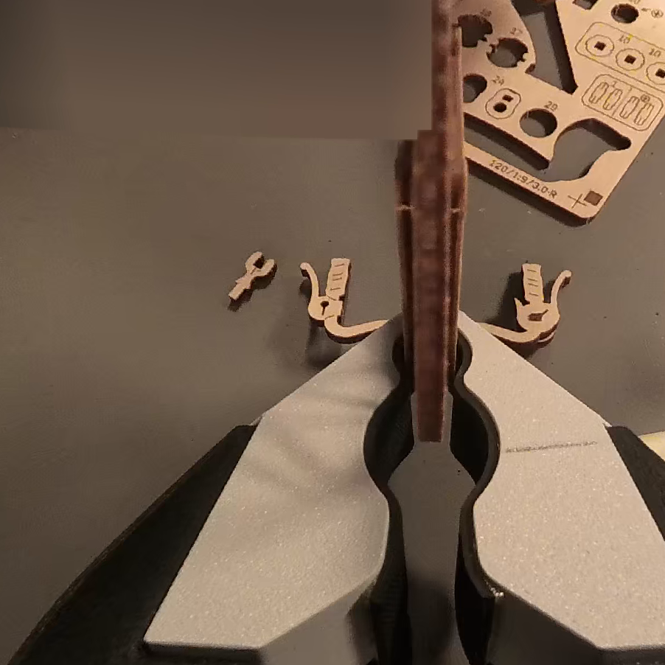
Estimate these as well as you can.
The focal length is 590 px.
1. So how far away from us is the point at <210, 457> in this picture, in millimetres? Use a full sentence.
The point at <210, 457> sits 94 millimetres from the camera.
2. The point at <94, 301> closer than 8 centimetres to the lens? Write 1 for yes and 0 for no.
0
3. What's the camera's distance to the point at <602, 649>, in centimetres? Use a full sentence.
The distance from the camera to the point at <602, 649> is 5.7 centimetres.
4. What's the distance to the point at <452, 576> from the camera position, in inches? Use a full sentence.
Along the camera's viewing axis, the point at <452, 576> is 5.4 inches out.
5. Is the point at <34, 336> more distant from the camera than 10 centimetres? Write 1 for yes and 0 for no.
1
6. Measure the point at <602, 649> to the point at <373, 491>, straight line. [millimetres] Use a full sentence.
Measured point to point, the point at <602, 649> and the point at <373, 491> are 36 millimetres apart.
